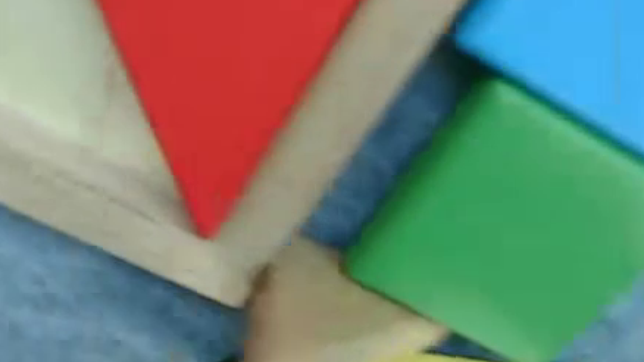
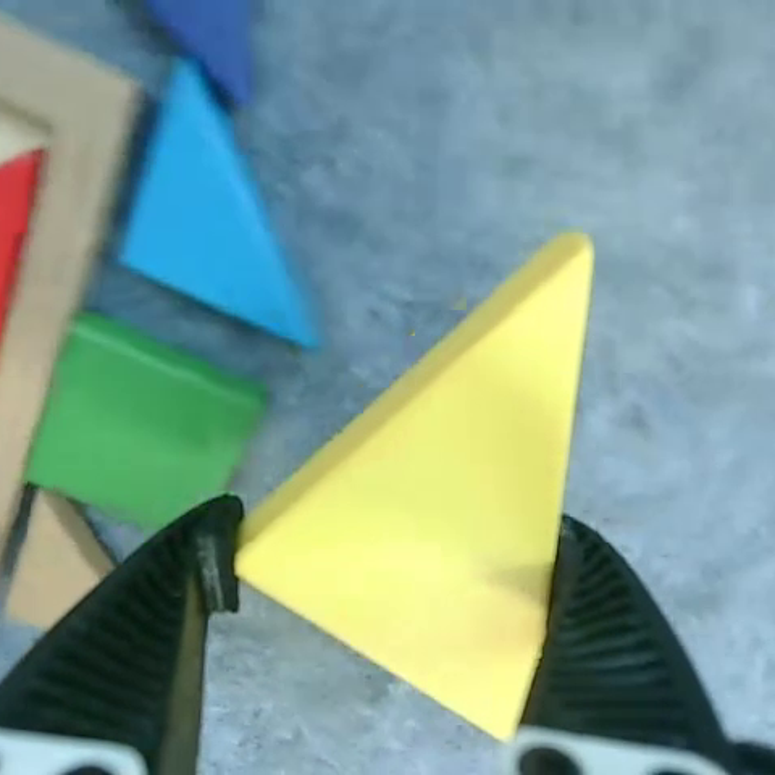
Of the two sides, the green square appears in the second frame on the left.
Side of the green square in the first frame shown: right.
